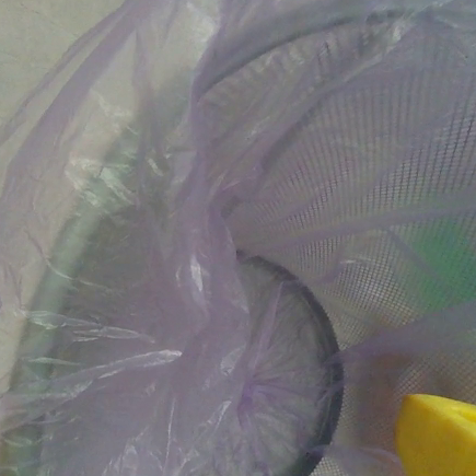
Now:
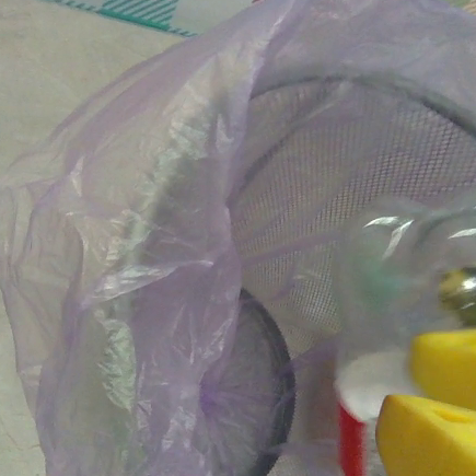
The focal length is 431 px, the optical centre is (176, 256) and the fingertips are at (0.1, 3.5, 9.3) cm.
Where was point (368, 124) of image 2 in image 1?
[439, 78]
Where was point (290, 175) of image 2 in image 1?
[329, 149]
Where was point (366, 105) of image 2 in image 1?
[435, 52]
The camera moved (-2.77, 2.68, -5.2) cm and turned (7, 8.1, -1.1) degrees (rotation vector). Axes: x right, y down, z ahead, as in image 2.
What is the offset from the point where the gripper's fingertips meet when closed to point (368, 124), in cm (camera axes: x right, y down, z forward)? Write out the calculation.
Same point in image 1: (439, 78)
Lens distortion: small
Corrected for the turn = (439, 78) rotated by (-7, -8.1, 1.1) degrees = (356, 151)
Disparity in y = 151 − 124 = 27 px
Pixels from centre = 151 − 256 = -105 px
Depth = (focal length × move down − pixels from centre × move ahead) ÷ disparity = (431 × 2.68 − (-105) × (-5.2)) ÷ 27 = (1155.08 − 546) ÷ 27 = 609.08 ÷ 27 = 22.6 cm
Right of the camera = (x − centre x) × depth ÷ focal length = (368 − 176) × 22.6 ÷ 431 = 10.1 cm
Down from the camera = (y − centre y) × depth ÷ focal length = (124 − 256) × 22.6 ÷ 431 = -6.9 cm
From the fingertips = (right, down, depth) − fingertips = (10.1, -6.9, 22.6) − (0.1, 3.5, 9.3) = (10.0, -10.4, 13.3) cm
Between the fingers? no
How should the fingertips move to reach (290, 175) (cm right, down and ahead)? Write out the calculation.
Same point in image 1: (329, 149)
Lens distortion: small
Corrected for the turn = (329, 149) rotated by (-7, -8.1, 1.1) degrees = (262, 209)
Disparity in y = 209 − 175 = 34 px
Pixels from centre = 209 − 256 = -47 px
Depth = (focal length × move down − pixels from centre × move ahead) ÷ disparity = (431 × 2.68 − (-47) × (-5.2)) ÷ 34 = (1155.08 − 244.4) ÷ 34 = 910.68 ÷ 34 = 26.8 cm
Right of the camera = (x − centre x) × depth ÷ focal length = (290 − 176) × 26.8 ÷ 431 = 7.1 cm
Down from the camera = (y − centre y) × depth ÷ focal length = (175 − 256) × 26.8 ÷ 431 = -5.0 cm
From the fingertips = (right, down, depth) − fingertips = (7.1, -5.0, 26.8) − (0.1, 3.5, 9.3) = (7.0, -8.5, 17.5) cm
Between the fingers? no
